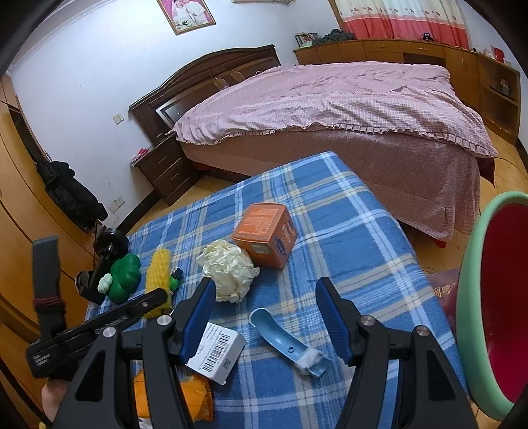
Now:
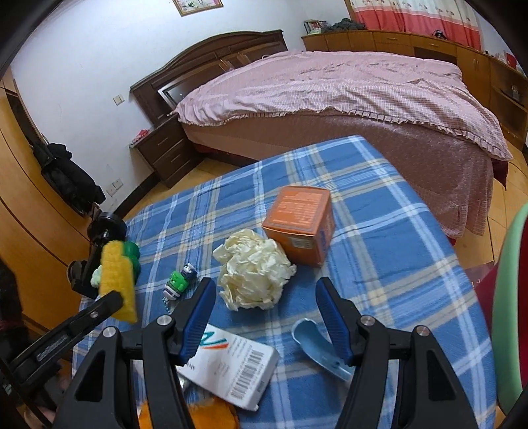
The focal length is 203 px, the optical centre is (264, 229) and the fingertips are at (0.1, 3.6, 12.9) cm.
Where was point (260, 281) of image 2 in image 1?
[226, 278]
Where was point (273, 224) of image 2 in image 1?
[238, 235]
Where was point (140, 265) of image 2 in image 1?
[141, 273]
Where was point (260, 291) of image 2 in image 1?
[227, 286]
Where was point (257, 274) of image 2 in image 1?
[223, 272]
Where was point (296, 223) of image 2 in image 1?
[255, 233]
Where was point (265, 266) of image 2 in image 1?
[229, 267]
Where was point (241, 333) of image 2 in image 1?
[217, 323]
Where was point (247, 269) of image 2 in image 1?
[216, 269]
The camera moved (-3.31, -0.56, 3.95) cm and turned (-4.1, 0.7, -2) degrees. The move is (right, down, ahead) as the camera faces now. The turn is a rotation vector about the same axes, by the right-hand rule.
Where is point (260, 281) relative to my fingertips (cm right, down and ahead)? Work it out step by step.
Match in image 1: (226, 278)
Lens distortion: small
Corrected for the turn = (226, 278) rotated by (4.1, -0.7, 2) degrees = (223, 262)
Disparity in x = 223 - 260 = -37 px
Pixels from centre = 223 - 264 = -41 px
Depth = (focal length × move right - pixels from centre × move ahead) / disparity = (203 × (-3.31) - (-41) × 3.95) / (-37) = (-671.93 - (-161.95)) / (-37) = -509.98 / (-37) = 13.8 cm
Right of the camera = (x - centre x) × depth / focal length = (260 - 264) × 13.8 / 203 = -0.3 cm
Down from the camera = (y - centre y) × depth / focal length = (281 - 229) × 13.8 / 203 = 3.5 cm
From the fingertips = (right, down, depth) - fingertips = (-0.3, 3.5, 13.8) - (0.1, 3.6, 12.9) = (-0.4, -0.1, 0.9) cm
Would closing now pinch that exact spot? maybe
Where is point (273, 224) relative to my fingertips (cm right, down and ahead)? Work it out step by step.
Match in image 1: (238, 235)
Lens distortion: small
Corrected for the turn = (238, 235) rotated by (4.1, -0.7, 2) degrees = (236, 220)
Disparity in x = 236 - 273 = -37 px
Pixels from centre = 236 - 264 = -28 px
Depth = (focal length × move right - pixels from centre × move ahead) / disparity = (203 × (-3.31) - (-28) × 3.95) / (-37) = (-671.93 - (-110.6)) / (-37) = -561.33 / (-37) = 15.2 cm
Right of the camera = (x - centre x) × depth / focal length = (273 - 264) × 15.2 / 203 = 0.7 cm
Down from the camera = (y - centre y) × depth / focal length = (224 - 229) × 15.2 / 203 = -0.4 cm
From the fingertips = (right, down, depth) - fingertips = (0.7, -0.4, 15.2) - (0.1, 3.6, 12.9) = (0.6, -4.0, 2.3) cm
Would closing now pinch that exact spot? no
